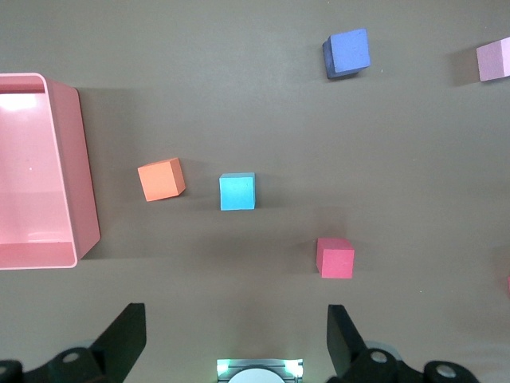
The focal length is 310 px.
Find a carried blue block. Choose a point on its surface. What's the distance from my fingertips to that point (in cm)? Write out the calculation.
Where the fingertips would meet: at (238, 311), depth ≈ 16.4 cm
Carried blue block: at (236, 185), depth ≈ 54.2 cm
Forward = object depth - fingertip depth = 54.2 - 16.4 = 37.8 cm
Right of the fingertips ≈ -2.7 cm
Down from the fingertips ≈ -7.9 cm
Total distance = sqrt(forward^2 + right^2 + down^2) = sqrt(37.8^2 + (-2.7)^2 + (-7.9)^2) = 38.7 cm
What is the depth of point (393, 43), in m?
0.545
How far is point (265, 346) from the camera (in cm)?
69.3
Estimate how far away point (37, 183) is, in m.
0.604
